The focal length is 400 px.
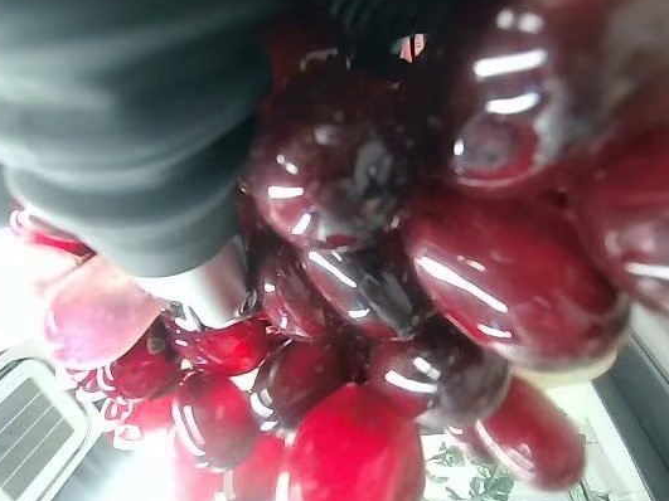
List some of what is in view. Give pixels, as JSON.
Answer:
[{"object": "grapes", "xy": [427, 275]}]

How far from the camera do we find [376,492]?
82mm

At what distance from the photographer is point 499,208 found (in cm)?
6.3

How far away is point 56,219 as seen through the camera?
6.2cm

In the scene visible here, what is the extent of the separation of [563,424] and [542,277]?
0.179 feet

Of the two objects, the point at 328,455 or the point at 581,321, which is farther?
the point at 328,455

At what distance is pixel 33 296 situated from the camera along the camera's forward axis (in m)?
0.10

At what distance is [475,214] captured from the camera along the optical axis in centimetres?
6.3

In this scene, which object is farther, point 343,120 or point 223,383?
point 223,383

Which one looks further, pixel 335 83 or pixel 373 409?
pixel 373 409

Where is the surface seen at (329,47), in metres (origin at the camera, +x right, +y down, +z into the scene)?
(-0.001, -0.036, 0.071)

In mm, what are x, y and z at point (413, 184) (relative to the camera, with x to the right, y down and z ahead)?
(13, -11, 67)

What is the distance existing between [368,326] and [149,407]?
8.1 centimetres

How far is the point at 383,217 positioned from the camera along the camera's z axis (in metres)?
0.07

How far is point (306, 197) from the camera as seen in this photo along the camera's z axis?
0.06 metres

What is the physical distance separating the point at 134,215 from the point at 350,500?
0.07 meters

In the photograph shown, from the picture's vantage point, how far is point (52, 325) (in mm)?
87

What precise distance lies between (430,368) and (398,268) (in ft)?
0.07
